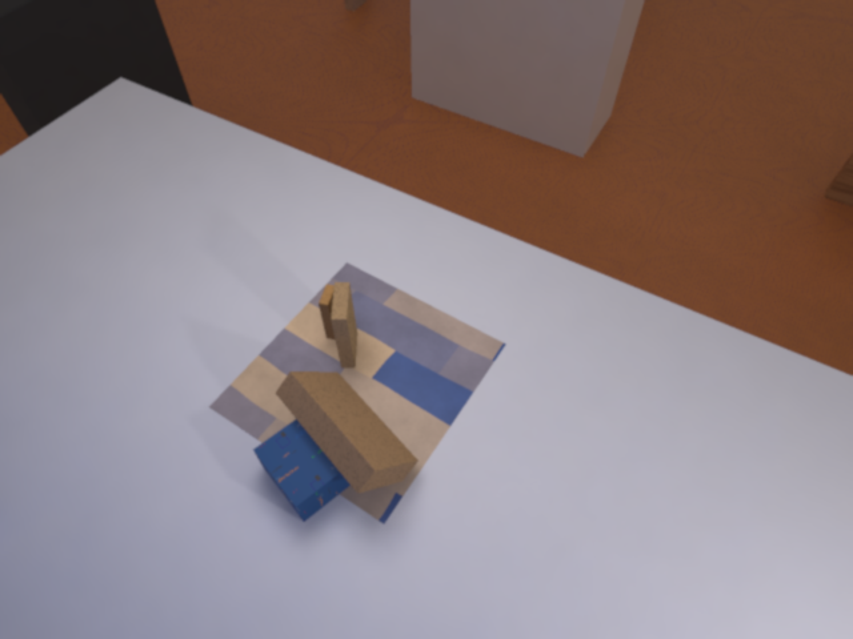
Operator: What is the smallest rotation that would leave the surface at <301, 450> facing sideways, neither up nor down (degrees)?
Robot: 90
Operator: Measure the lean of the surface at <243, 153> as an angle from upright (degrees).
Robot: 90
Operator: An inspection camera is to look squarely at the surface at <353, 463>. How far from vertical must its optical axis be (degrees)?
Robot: 41
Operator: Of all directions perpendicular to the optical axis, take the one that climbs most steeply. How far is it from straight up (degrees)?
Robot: 54
